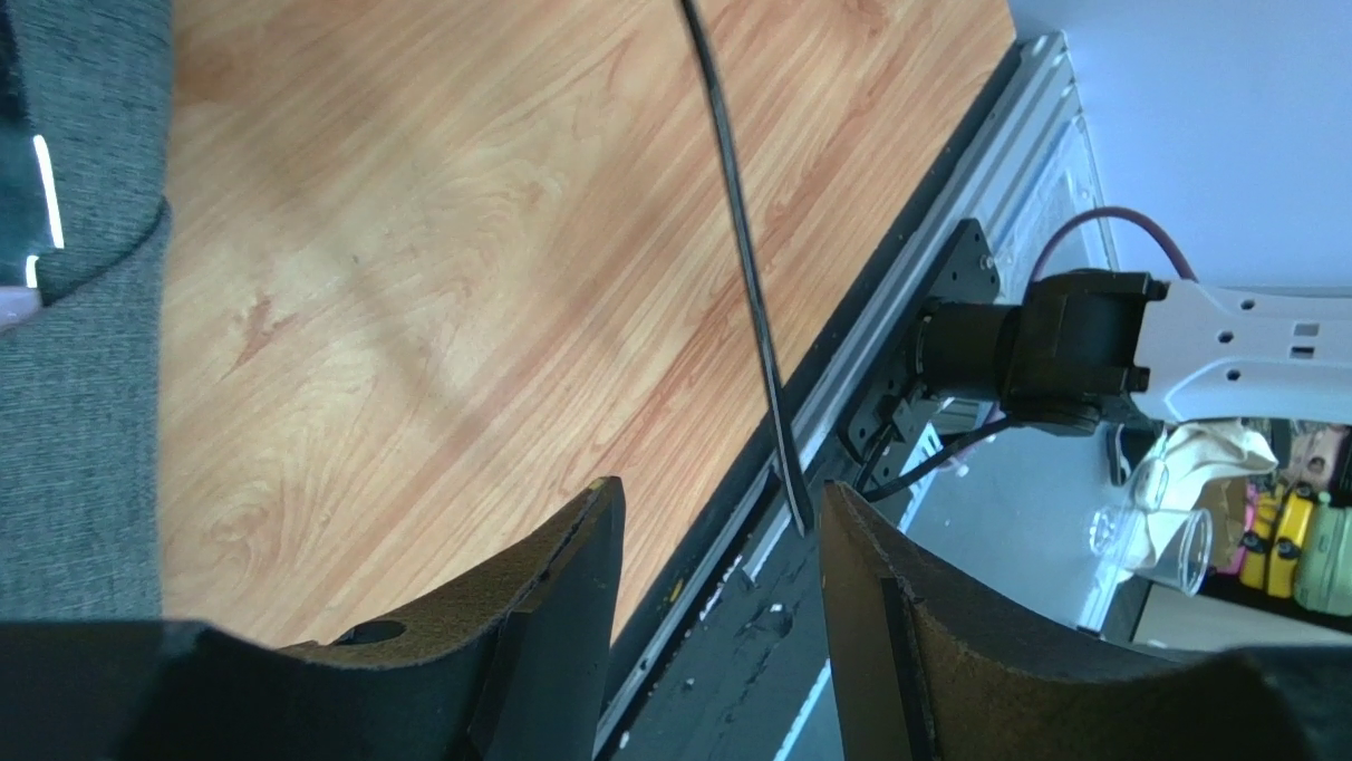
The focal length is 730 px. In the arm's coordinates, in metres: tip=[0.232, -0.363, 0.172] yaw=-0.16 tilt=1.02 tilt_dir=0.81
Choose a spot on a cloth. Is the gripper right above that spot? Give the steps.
Cloth: pixel (92, 46)
Going straight down, the gripper lands at: (422, 425)
Error right in the picture ≈ -0.089 m
Error up in the picture ≈ 0.104 m
Picture right, in the arm's axes = (cos(yaw), sin(yaw)) = (cos(-0.16), sin(-0.16)) = (0.987, -0.159)
Picture up, in the arm's axes = (-sin(yaw), cos(yaw)) = (0.159, 0.987)
Move = error right * picture right + error up * picture up = -0.089 * (0.987, -0.159) + 0.104 * (0.159, 0.987) = (-0.071, 0.117) m
Goal = tip + move = (0.232, -0.363) + (-0.071, 0.117) = (0.161, -0.246) m
Distance to move = sqrt((-0.071)^2 + 0.117^2) = 0.137 m
Lined up (within 0.02 m)? 0.137 >= 0.02, so no
